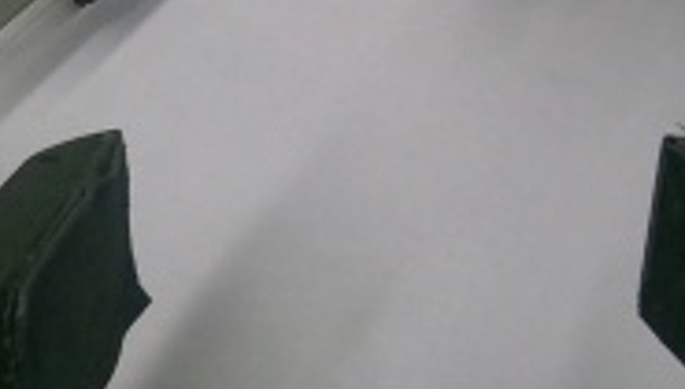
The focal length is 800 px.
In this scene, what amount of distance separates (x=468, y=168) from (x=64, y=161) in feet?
0.32

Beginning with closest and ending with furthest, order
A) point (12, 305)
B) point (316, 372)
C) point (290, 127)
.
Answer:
point (12, 305), point (316, 372), point (290, 127)

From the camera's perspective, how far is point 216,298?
0.14 meters

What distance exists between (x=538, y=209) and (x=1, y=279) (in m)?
0.12

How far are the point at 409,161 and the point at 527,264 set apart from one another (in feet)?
0.10

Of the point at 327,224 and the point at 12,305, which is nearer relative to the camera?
the point at 12,305

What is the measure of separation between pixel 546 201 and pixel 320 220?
49 millimetres

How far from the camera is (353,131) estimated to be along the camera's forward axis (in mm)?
166

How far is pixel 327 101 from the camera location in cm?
16.8

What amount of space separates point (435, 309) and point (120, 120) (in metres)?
0.07

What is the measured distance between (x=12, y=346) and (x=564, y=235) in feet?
0.41

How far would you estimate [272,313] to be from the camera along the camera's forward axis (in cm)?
14.4

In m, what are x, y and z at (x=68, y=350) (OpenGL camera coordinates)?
(-0.028, -0.016, -0.080)

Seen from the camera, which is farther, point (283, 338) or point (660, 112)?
point (660, 112)

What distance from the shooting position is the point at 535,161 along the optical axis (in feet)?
0.57

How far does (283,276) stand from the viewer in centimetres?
14.8

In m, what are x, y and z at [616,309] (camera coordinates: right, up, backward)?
(0.054, -0.023, -0.162)

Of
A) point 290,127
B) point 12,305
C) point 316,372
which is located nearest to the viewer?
point 12,305

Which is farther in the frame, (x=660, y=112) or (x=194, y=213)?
(x=660, y=112)

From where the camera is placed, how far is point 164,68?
0.16 metres

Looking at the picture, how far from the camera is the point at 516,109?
18.0 centimetres

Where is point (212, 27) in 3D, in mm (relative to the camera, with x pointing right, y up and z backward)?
(-28, 36, -170)

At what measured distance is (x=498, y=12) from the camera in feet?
0.63
